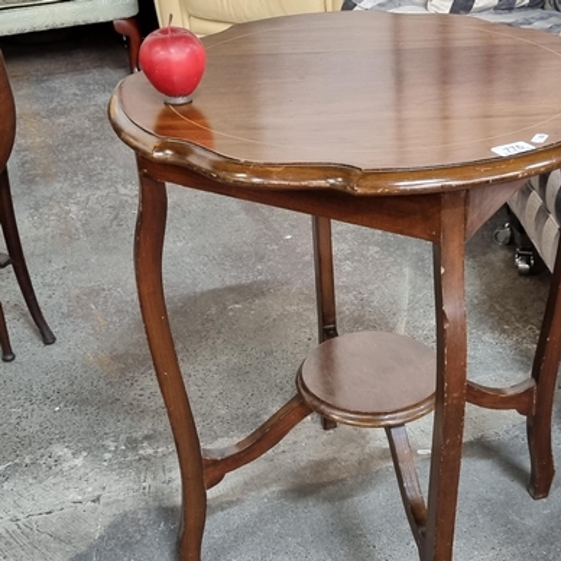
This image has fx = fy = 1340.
Euclidean the curved sabre leg at (444, 440)–the round table top at (379, 103): 0.4 m
the round undershelf at (369, 379) span: 0.2 m
Distance (the round undershelf at (369, 379), the red apple at (172, 62)): 0.6 m
